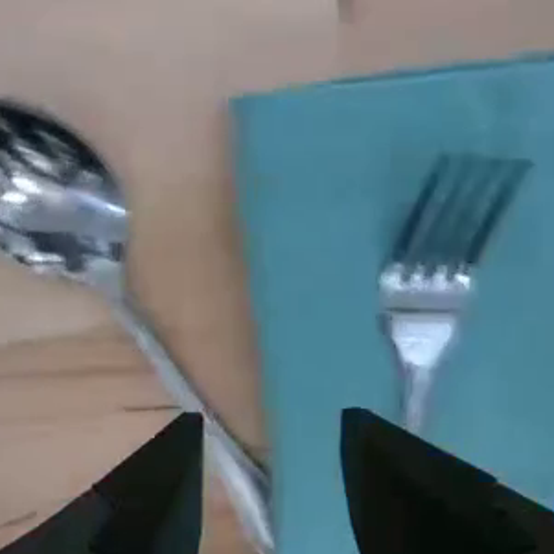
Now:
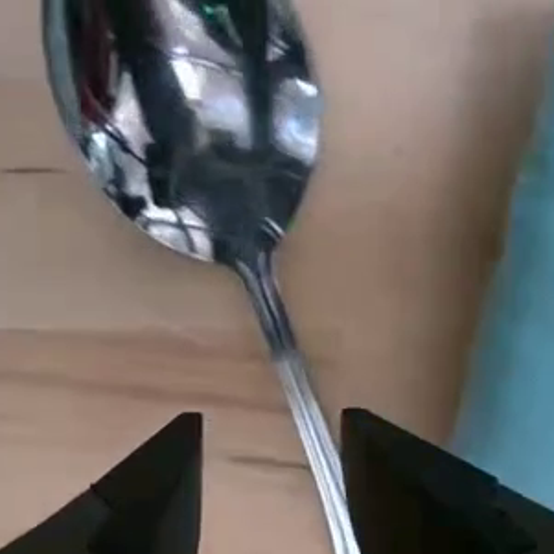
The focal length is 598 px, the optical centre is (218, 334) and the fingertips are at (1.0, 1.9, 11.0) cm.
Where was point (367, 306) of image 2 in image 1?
[185, 293]
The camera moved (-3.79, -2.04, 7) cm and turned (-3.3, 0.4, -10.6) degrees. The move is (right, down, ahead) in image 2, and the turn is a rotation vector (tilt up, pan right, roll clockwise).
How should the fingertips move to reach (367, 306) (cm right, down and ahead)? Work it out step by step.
In image 1: (185, 293)
Lens distortion: small
Corrected for the turn = (185, 293) rotated by (3.3, -0.4, 10.6) degrees = (192, 253)
Shift in x = 192 - 367 = -175 px
Pixels from centre = 192 - 218 = -26 px
Depth = (focal length * move right - pixels from centre * move ahead) / shift = (598 * (-3.79) - (-26) * 7) / (-175) = (-2266.42 - (-182)) / (-175) = -2084.42 / (-175) = 11.9 cm
Right of the camera = (x - centre x) * depth / focal length = (367 - 218) * 11.9 / 598 = 3.0 cm
Down from the camera = (y - centre y) * depth / focal length = (306 - 334) * 11.9 / 598 = -0.6 cm
Offset = (right, down, depth) - fingertips = (3.0, -0.6, 11.9) - (1.0, 1.9, 11.0) = (2.0, -2.5, 0.9) cm
Would the fingertips close on that exact spot? no
